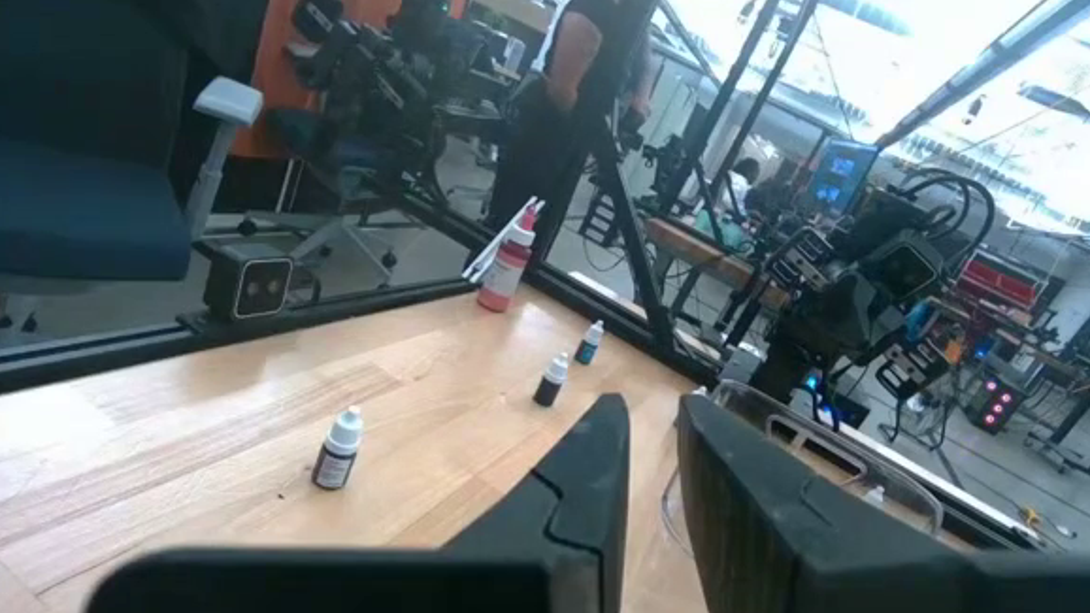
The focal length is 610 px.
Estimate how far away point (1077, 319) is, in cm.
442.0
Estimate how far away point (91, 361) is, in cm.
34.3
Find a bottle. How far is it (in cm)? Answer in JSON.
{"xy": [342, 444], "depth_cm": 33.3}
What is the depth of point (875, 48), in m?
3.959
